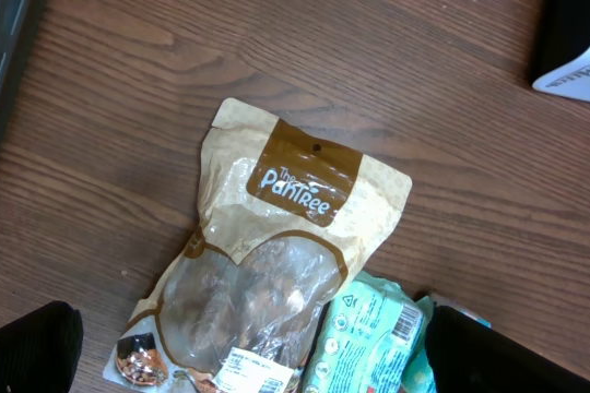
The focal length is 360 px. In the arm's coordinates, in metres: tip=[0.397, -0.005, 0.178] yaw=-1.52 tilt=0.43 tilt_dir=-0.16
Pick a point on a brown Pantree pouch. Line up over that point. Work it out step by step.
Brown Pantree pouch: pixel (303, 200)
Spot straight below the gripper: (227, 238)
Gap right in the picture ≈ 0.054 m
Gap up in the picture ≈ 0.026 m
Picture right, in the arm's axes = (cos(yaw), sin(yaw)) = (cos(-1.52), sin(-1.52)) = (0.051, -0.999)
Picture up, in the arm's axes = (-sin(yaw), cos(yaw)) = (0.999, 0.051)
Move = gap right * picture right + gap up * picture up = 0.054 * (0.051, -0.999) + 0.026 * (0.999, 0.051) = (0.029, -0.053) m
Target = tip + move = (0.397, -0.005) + (0.029, -0.053) = (0.426, -0.058) m
Length of the move = sqrt(0.029^2 + (-0.053)^2) = 0.060 m
Already lined up (within 0.02 m)? 0.060 >= 0.02, so no
